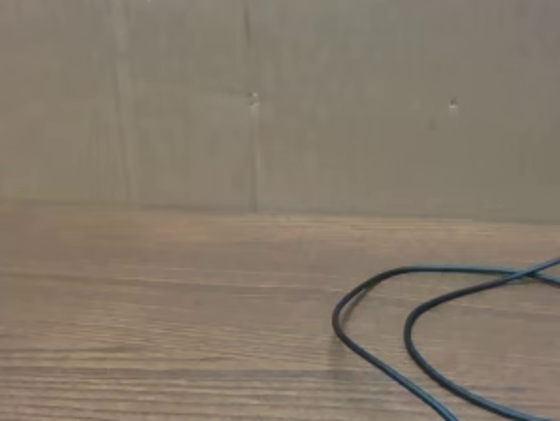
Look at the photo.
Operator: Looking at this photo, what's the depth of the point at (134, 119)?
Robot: roughly 65.8cm
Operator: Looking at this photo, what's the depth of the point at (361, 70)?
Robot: roughly 59.0cm
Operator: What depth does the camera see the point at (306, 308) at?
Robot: roughly 47.7cm
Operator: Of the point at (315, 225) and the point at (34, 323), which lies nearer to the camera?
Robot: the point at (34, 323)
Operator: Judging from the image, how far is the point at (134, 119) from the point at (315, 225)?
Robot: roughly 22.6cm
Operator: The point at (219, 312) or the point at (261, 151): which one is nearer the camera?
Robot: the point at (219, 312)
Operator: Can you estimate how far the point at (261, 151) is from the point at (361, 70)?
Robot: roughly 13.0cm
